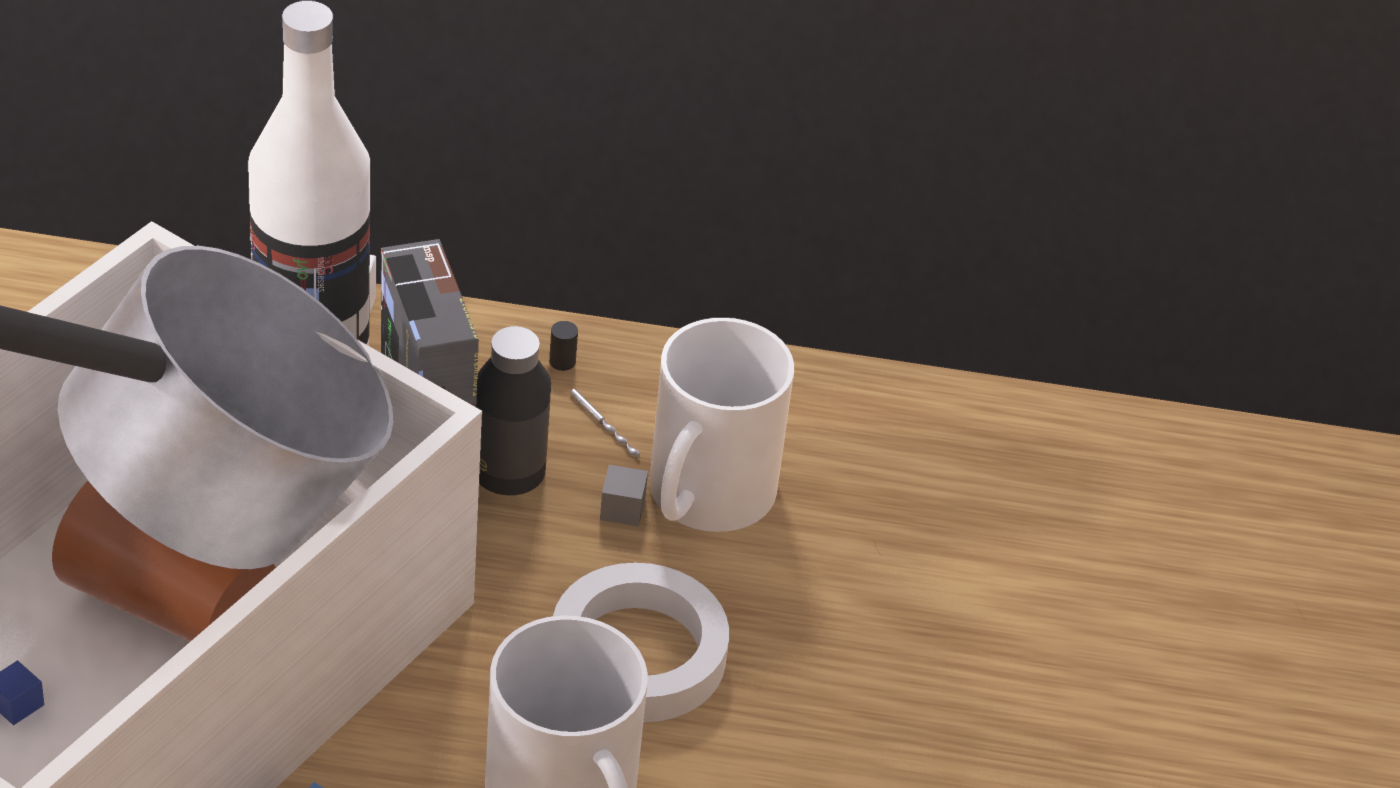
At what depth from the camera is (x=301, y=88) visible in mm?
1826

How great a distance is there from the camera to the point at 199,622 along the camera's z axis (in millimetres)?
1777

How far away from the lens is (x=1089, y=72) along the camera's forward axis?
2189mm

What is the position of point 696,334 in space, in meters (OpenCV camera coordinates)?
(-0.002, -0.038, 1.925)

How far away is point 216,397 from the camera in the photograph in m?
1.826

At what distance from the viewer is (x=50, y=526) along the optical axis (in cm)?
189.5

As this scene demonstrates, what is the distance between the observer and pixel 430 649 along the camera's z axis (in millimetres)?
1852

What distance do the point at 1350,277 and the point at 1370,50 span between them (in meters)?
0.215

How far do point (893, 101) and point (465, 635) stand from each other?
595mm

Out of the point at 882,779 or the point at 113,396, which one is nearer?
the point at 113,396

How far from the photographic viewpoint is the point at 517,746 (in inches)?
66.43

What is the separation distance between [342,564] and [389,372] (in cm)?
13.5

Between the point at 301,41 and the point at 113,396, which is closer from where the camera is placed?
the point at 113,396

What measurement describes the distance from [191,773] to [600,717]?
0.251 meters

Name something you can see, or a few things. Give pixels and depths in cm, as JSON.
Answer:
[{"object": "pot", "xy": [187, 438], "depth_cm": 165.6}, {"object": "block", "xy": [19, 693], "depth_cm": 176.8}]

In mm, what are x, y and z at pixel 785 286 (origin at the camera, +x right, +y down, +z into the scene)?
(68, -85, 2370)

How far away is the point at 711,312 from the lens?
2.399m

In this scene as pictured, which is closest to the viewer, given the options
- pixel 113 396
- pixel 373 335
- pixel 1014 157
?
pixel 113 396
